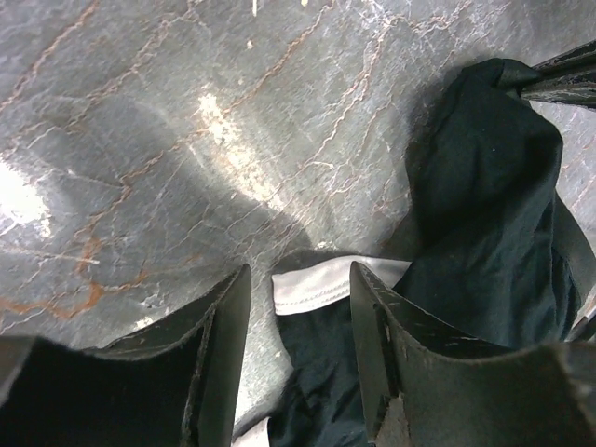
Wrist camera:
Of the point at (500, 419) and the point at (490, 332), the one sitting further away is the point at (490, 332).
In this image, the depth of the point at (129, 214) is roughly 0.123 m.
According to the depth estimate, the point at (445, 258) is 0.162 m from the camera.
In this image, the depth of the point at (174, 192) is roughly 0.128 m.
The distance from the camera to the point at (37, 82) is 0.101 m.
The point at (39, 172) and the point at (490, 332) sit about 0.178 m from each other.
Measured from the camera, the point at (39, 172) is 0.107 m away.
